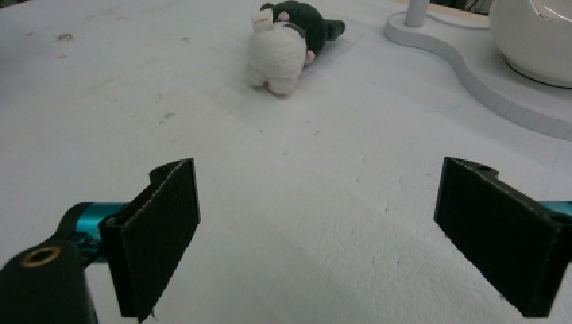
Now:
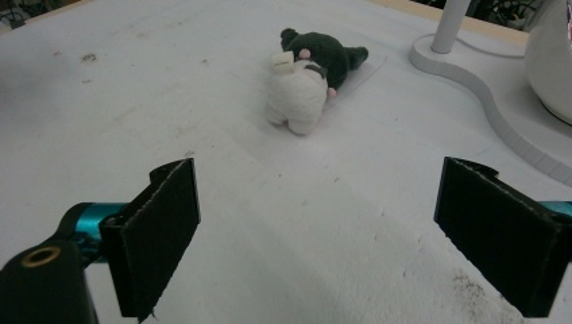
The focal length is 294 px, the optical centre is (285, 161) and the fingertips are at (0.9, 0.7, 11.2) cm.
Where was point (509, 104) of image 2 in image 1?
[479, 66]
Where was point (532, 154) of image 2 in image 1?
[501, 105]
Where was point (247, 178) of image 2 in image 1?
[228, 134]
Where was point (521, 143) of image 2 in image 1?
[490, 96]
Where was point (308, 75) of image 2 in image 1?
[287, 32]
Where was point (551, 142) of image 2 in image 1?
[518, 94]
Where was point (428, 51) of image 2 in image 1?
[402, 26]
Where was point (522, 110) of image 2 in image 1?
[492, 70]
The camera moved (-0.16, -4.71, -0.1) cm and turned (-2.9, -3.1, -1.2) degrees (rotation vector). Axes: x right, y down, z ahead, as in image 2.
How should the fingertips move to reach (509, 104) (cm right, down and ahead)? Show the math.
In image 1: (479, 66)
Lens distortion: small
With the camera's turn undone = (479, 66) rotated by (2.9, 3.1, 1.2) degrees = (509, 50)
Parallax in y = 50 - 104 = -54 px
Pixels from centre = 50 - 161 = -111 px
Depth = (focal length · move down - pixels from centre · move ahead) / parallax = (294 · (-4.71) - (-111) · (-0.1)) / (-54) = (-1384.74 - 11.1) / (-54) = -1395.84 / (-54) = 25.8 cm
Right of the camera ≈ 19.9 cm
Down from the camera ≈ -5.0 cm
From the fingertips = (right, down, depth) - fingertips = (19.9, -5.0, 25.8) - (0.9, 0.7, 11.2) = (19.0, -5.7, 14.6) cm
Is that point where the fingertips would close? no
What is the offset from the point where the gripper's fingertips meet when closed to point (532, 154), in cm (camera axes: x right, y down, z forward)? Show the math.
In image 1: (501, 105)
Lens distortion: small
With the camera's turn undone = (501, 105) rotated by (2.9, 3.1, 1.2) degrees = (530, 92)
Parallax in y = 92 - 154 = -62 px
Pixels from centre = 92 - 161 = -69 px
Depth = (focal length · move down - pixels from centre · move ahead) / parallax = (294 · (-4.71) - (-69) · (-0.1)) / (-62) = (-1384.74 - 6.9) / (-62) = -1391.64 / (-62) = 22.4 cm
Right of the camera ≈ 19.0 cm
Down from the camera ≈ -0.5 cm
From the fingertips = (right, down, depth) - fingertips = (19.0, -0.5, 22.4) - (0.9, 0.7, 11.2) = (18.1, -1.2, 11.2) cm
Is that point where the fingertips would close? no
